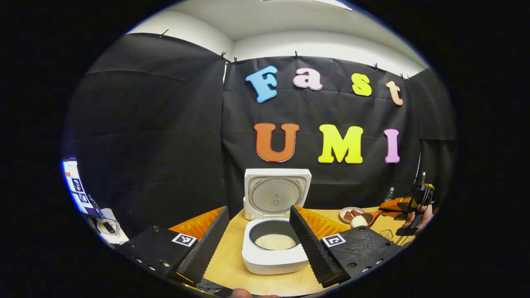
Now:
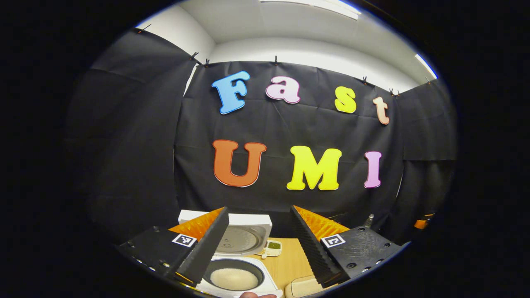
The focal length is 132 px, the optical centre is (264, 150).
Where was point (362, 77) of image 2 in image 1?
[373, 64]
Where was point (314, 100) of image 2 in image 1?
[334, 86]
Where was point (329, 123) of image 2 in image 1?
[349, 104]
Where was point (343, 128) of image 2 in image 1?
[362, 109]
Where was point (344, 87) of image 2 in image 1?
[359, 74]
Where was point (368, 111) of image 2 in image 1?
[383, 93]
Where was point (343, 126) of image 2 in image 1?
[362, 107]
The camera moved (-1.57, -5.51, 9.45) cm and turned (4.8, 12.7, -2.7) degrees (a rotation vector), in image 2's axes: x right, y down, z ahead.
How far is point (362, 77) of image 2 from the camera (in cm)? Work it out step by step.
Same point in image 1: (373, 64)
Lens distortion: too large to triangulate
Estimated depth ≈ 81.0 cm
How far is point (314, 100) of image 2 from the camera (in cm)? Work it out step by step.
Same point in image 1: (334, 86)
Lens distortion: too large to triangulate
Estimated depth ≈ 84.4 cm
